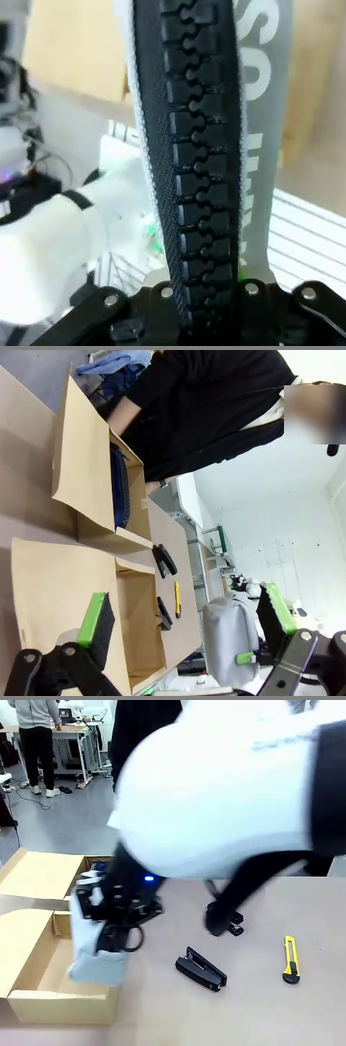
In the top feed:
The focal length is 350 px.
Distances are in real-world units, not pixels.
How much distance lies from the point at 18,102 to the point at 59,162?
17.96 inches

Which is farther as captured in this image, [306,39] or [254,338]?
[306,39]

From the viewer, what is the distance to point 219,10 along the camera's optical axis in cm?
6.7

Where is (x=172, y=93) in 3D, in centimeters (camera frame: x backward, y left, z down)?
(-7.4, 0.0, -1.7)

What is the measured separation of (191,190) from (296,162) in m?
0.309

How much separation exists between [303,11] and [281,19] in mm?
258

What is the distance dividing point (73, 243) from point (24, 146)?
1.918m

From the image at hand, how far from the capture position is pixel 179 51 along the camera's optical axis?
71 mm

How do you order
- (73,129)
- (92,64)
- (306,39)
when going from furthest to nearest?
(73,129), (92,64), (306,39)

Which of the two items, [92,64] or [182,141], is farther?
[92,64]

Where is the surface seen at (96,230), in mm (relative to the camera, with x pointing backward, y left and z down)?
(-500, 110, 84)

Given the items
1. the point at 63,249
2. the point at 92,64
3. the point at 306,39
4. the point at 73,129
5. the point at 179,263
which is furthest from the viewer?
the point at 73,129

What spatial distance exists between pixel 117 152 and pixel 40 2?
332mm

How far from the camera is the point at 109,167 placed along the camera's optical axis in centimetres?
68.8

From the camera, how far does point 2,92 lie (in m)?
1.919

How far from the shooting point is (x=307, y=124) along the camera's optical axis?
0.280 m

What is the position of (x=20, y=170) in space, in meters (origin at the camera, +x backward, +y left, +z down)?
(-2.152, 0.990, -0.010)

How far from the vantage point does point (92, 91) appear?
0.375 meters

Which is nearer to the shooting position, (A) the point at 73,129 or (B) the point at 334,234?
(B) the point at 334,234

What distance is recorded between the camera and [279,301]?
0.333 ft

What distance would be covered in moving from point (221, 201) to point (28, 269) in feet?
1.142

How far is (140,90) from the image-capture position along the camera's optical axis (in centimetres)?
7.8

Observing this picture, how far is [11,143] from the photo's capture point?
2.076 meters
